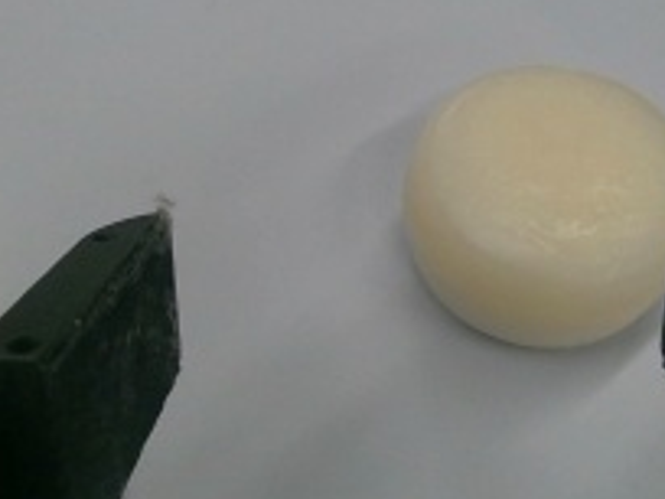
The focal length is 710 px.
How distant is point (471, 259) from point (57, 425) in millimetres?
102

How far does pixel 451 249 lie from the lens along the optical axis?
0.154 m

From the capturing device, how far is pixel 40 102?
214 millimetres

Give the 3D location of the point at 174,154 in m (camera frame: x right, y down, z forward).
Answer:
(-0.045, -0.027, 0.202)

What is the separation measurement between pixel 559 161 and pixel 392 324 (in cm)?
5.5

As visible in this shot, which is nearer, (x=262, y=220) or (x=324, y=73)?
(x=262, y=220)

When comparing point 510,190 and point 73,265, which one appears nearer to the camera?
point 73,265

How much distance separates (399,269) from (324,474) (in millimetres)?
54

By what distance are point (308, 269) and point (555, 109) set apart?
7.2 cm

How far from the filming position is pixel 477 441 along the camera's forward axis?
0.158 m

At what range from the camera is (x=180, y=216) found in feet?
0.628

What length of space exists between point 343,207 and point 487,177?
48mm

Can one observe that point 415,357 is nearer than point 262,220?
Yes

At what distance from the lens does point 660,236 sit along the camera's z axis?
14.9 cm

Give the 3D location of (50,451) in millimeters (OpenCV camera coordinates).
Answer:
(-27, 19, 68)

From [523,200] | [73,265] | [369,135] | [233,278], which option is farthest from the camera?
[369,135]

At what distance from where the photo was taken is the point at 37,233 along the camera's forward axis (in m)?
0.190

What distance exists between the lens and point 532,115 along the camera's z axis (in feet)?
0.533

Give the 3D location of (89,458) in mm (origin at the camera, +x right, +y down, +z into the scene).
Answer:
(-25, 21, 74)

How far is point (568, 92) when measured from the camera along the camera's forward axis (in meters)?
0.166

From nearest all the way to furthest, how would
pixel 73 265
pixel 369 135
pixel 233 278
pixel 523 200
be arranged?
pixel 73 265 → pixel 523 200 → pixel 233 278 → pixel 369 135

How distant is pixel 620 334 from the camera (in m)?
0.171

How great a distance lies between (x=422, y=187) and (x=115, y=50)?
0.121 m
